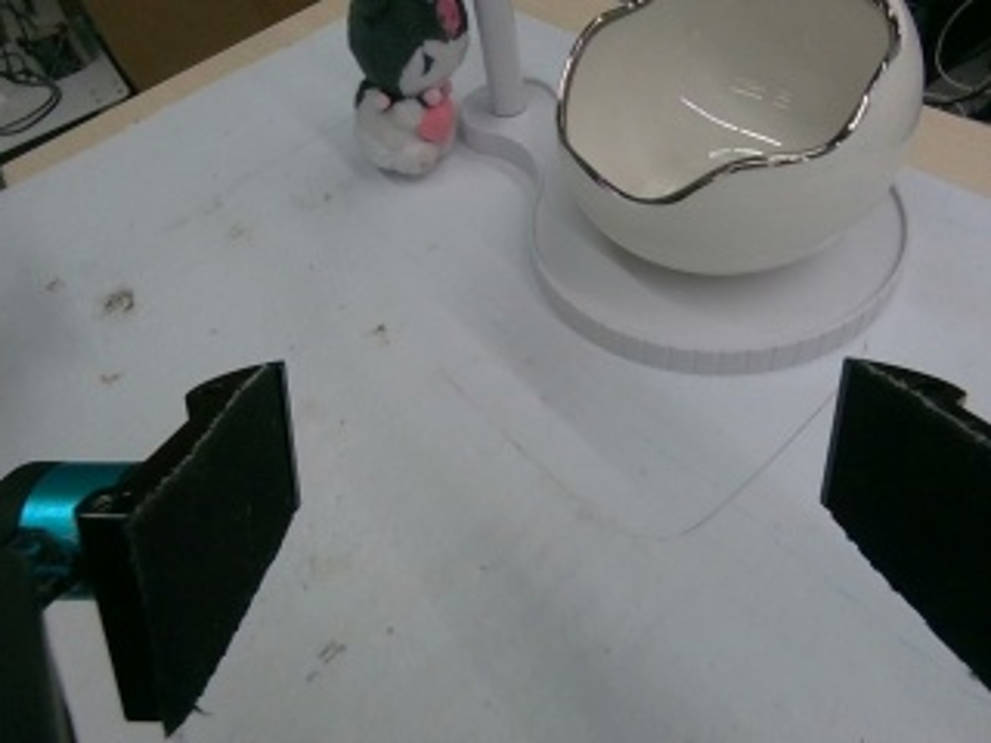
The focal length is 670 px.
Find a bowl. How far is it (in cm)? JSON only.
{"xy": [741, 103], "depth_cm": 30.0}
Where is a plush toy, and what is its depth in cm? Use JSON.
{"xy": [410, 38], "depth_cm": 32.1}
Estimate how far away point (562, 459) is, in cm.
25.9
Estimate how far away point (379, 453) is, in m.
0.274
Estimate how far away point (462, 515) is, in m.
0.252
